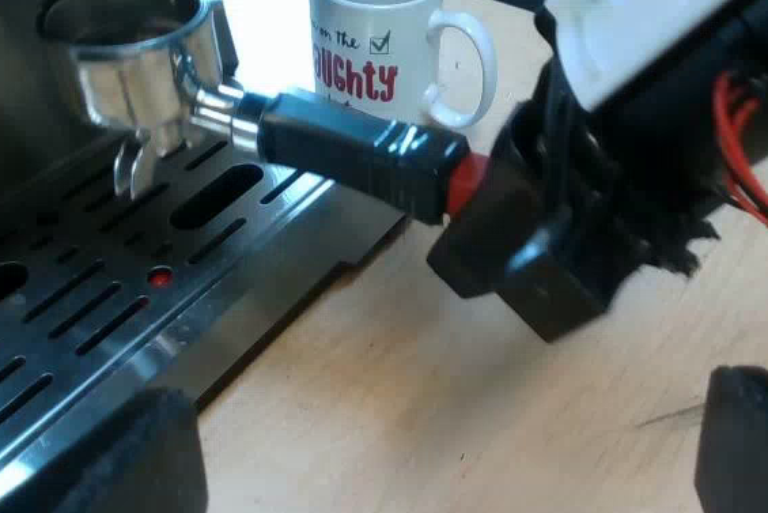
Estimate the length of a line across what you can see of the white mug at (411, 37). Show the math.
Actual span ≈ 10.7 cm
Edges: (313, 37), (490, 37)
Span in the image = 490 − 313 = 177 px
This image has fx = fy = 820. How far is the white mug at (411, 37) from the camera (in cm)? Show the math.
Distance from the camera = focal length × actual span ÷ span in the image = 820 × 10.7 ÷ 177 = 49.6 cm
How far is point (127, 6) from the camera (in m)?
0.31
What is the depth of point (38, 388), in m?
0.31
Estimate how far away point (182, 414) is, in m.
0.11
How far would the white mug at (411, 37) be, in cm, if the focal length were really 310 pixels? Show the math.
Distance from the camera = focal length × actual span ÷ span in the image = 310 × 10.7 ÷ 177 = 18.7 cm
